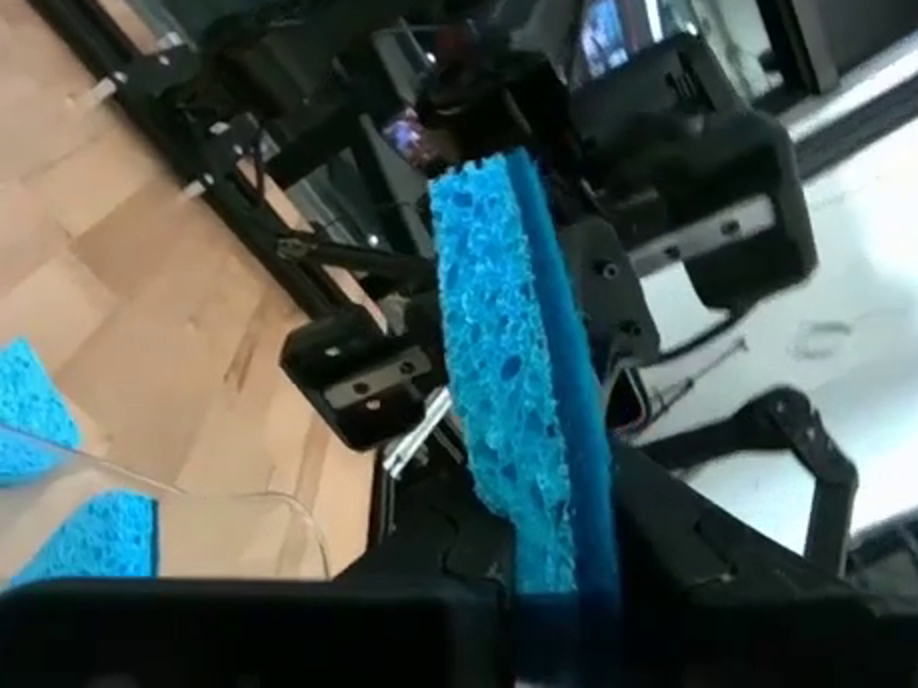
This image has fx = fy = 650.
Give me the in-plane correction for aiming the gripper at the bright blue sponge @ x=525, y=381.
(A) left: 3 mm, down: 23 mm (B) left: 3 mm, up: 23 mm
B
